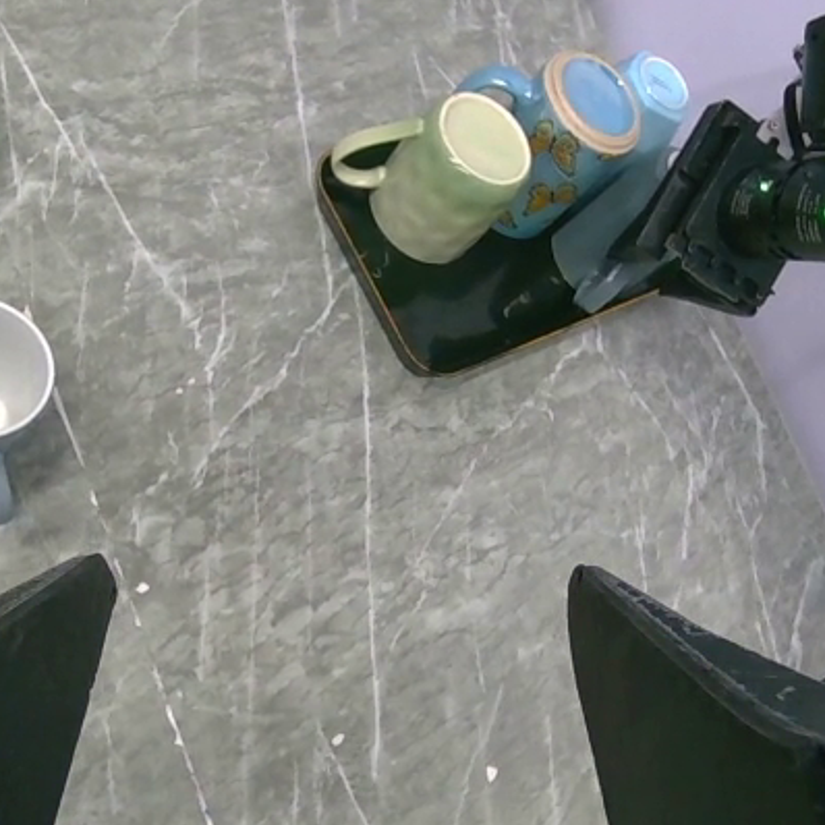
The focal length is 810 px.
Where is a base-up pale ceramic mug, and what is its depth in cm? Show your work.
Position in the image: (457, 171)
Edge pixels: (375, 218), (507, 110)
Apparent size = sqrt((507 - 375)^2 + (218 - 110)^2) = 171 px
Physical size ≈ 11.4 cm
Depth = focal length * physical size / apparent size = 810 * 11.4 / 171 = 54.0 cm
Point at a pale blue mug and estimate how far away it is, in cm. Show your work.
Position in the image: (575, 108)
Edge pixels: (541, 68), (576, 205)
Apparent size = sqrt((576 - 541)^2 + (205 - 68)^2) = 141 px
Physical size ≈ 10.0 cm
Depth = focal length * physical size / apparent size = 810 * 10.0 / 141 = 57.4 cm
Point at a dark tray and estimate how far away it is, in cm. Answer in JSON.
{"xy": [457, 316], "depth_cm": 59.8}
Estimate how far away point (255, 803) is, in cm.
44.3
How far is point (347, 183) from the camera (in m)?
0.57
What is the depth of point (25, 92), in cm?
50.2
